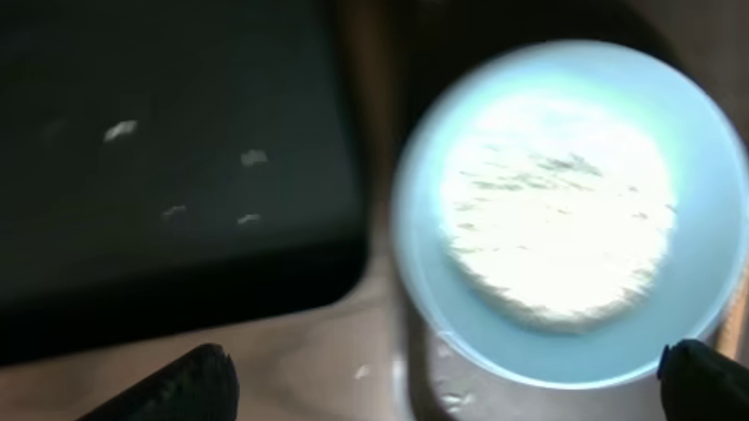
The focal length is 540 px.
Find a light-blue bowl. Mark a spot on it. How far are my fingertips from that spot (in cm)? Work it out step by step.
Where the fingertips would meet: at (438, 373), depth ≈ 9.5 cm
Light-blue bowl: at (600, 72), depth ≈ 19.3 cm
Forward = object depth - fingertip depth = 19.3 - 9.5 = 9.8 cm
Right of the fingertips ≈ 5.7 cm
Down from the fingertips ≈ -7.3 cm
Total distance = √(forward² + right² + down²) = √(9.8² + 5.7² + (-7.3)²) = 13.5 cm
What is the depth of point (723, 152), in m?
0.188
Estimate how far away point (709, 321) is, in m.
0.187
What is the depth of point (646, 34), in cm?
22.4
